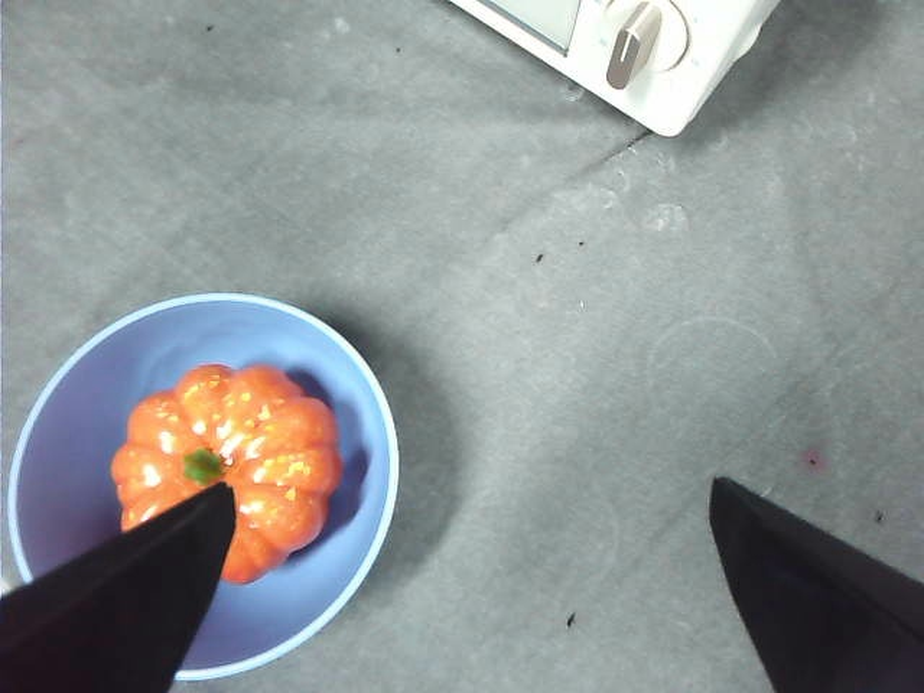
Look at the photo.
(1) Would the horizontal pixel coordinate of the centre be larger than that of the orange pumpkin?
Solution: yes
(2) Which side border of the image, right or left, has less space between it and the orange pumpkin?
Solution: left
